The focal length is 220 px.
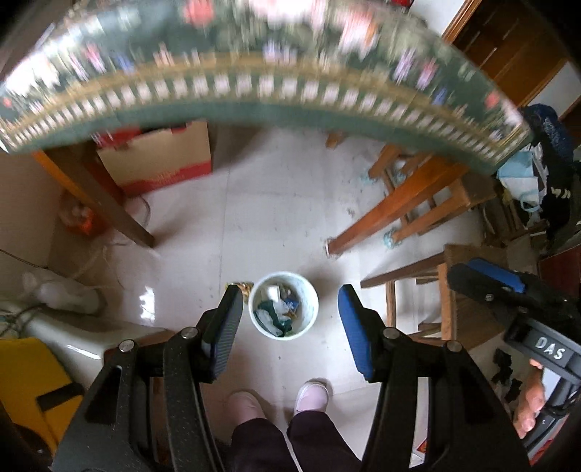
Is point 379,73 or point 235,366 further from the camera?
point 235,366

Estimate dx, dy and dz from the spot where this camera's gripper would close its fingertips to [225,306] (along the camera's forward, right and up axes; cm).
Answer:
(-2.8, -3.2, -0.1)

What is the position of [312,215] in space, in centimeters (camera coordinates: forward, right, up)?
(85.1, 8.2, 7.2)

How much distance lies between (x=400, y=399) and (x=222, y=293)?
0.708 m

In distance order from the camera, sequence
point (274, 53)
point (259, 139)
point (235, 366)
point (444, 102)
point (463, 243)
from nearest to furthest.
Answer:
point (274, 53) → point (444, 102) → point (235, 366) → point (259, 139) → point (463, 243)

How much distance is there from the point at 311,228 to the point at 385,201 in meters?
0.397

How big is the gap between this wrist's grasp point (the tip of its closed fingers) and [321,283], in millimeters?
666

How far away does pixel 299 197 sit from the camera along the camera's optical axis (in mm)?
865

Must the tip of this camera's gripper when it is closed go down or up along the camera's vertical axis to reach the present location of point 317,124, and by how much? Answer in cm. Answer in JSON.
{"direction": "up", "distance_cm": 13.5}

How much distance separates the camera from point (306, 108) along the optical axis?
0.548ft

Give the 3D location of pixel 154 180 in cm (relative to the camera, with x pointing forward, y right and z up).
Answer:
(69.2, -49.7, 19.6)

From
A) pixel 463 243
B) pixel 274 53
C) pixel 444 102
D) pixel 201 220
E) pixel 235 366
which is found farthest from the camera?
pixel 463 243

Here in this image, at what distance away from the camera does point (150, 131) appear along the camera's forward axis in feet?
1.664

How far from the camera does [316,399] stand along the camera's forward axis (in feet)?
1.881

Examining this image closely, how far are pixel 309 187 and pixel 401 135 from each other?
0.706m

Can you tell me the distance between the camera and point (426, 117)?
0.163 meters

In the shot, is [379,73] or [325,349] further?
[325,349]

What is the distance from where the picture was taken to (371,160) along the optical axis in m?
1.028

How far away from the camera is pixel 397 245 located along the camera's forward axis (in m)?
0.874

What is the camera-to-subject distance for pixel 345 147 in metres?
1.017

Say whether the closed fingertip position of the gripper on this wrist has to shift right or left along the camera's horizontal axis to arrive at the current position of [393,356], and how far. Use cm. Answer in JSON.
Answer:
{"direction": "right", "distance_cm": 3.8}

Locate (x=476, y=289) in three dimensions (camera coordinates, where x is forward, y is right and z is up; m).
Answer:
(0.099, 0.115, -0.035)

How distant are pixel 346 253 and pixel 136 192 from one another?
2.786ft

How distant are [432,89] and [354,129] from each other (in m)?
0.087

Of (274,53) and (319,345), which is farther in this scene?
(319,345)

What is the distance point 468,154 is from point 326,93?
20.2 centimetres

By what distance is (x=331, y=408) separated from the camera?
2.029 feet
